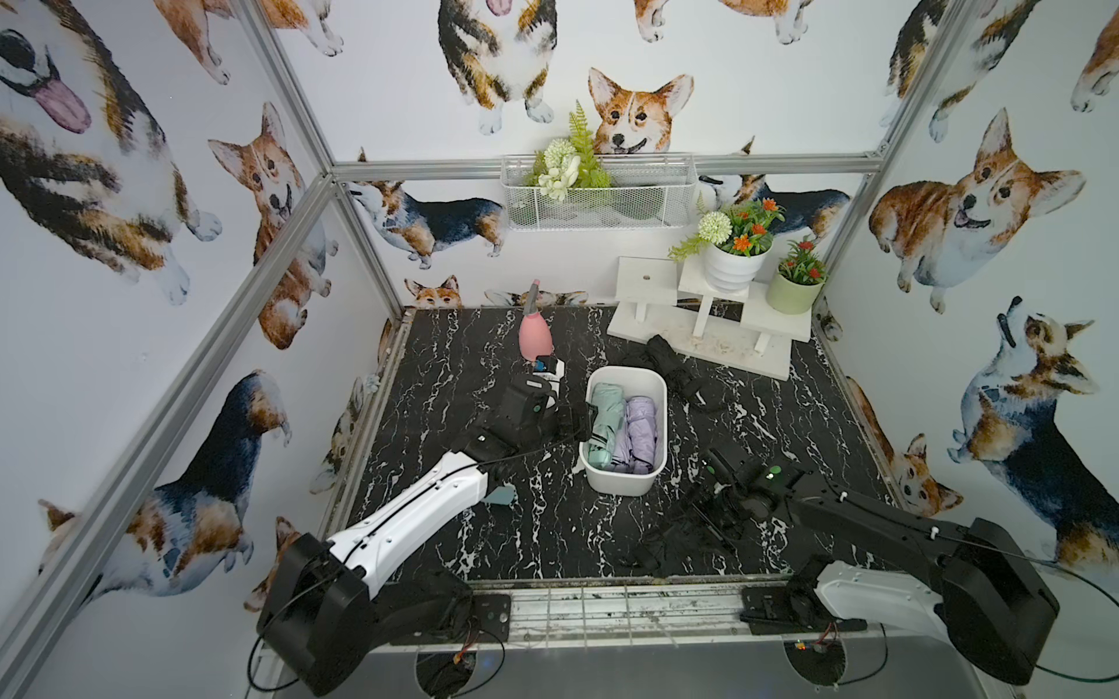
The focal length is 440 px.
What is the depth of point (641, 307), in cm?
116.0
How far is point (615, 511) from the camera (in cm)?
87.7
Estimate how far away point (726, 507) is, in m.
0.70
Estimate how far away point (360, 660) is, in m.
0.45
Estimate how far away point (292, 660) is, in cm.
41.0
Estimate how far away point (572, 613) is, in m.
0.77
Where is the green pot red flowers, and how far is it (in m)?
(794, 285), 0.937 m
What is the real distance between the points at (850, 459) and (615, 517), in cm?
53.3
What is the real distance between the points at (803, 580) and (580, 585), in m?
0.38
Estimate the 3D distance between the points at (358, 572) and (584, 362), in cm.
76.0
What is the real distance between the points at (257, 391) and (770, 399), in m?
1.04
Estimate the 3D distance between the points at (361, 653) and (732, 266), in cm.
83.2
